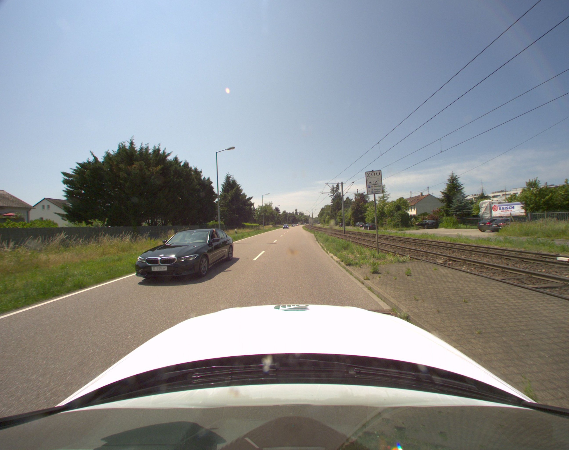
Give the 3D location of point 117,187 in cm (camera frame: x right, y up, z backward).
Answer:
(-1790, 378, -2229)

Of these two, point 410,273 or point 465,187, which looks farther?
point 465,187

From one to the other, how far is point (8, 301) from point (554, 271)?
1378 cm

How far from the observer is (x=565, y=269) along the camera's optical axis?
6.22 meters

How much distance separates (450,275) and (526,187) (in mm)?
28341

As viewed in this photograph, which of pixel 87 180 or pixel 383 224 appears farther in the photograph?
pixel 383 224

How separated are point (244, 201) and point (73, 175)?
37.9 m

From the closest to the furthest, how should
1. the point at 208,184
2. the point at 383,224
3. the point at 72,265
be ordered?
the point at 72,265 < the point at 208,184 < the point at 383,224

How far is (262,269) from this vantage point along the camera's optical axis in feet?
24.3

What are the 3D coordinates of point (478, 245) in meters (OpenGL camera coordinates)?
(10.89, -1.23, -12.20)

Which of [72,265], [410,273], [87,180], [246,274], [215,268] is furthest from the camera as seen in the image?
[87,180]

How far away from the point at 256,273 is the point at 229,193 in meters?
55.5

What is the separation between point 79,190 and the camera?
861 inches

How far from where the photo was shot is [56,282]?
534cm

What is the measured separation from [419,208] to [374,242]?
65.2m

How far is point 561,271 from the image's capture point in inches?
237

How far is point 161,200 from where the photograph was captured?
22.6 m

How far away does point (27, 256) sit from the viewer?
844 centimetres

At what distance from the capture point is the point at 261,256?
10269 millimetres

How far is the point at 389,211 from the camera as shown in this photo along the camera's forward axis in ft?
129

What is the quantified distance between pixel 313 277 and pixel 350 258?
2926mm

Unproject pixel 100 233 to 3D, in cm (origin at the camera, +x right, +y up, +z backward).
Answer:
(-1646, -86, -1864)

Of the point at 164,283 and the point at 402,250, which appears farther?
the point at 402,250
